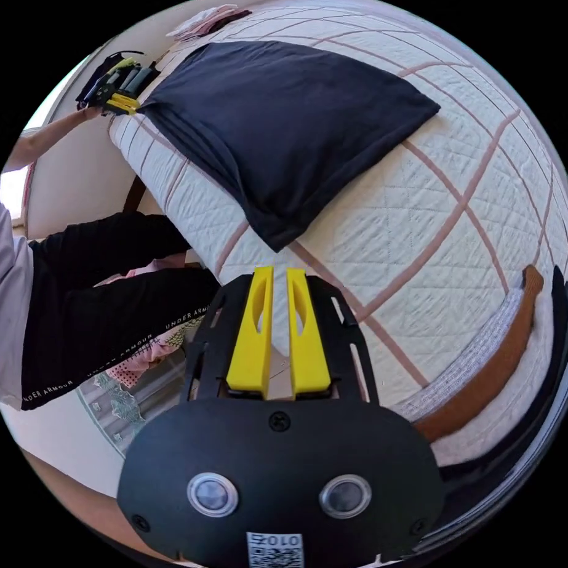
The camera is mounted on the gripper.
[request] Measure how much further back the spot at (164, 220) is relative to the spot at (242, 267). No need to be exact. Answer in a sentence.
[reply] The spot at (164, 220) is more remote from the camera than the spot at (242, 267) by 0.31 m.
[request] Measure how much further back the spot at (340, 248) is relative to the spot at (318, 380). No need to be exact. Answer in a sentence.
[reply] The spot at (340, 248) is more remote from the camera than the spot at (318, 380) by 0.10 m.
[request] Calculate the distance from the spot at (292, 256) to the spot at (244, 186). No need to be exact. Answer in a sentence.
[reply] Going straight from the spot at (292, 256) to the spot at (244, 186) covers 0.10 m.
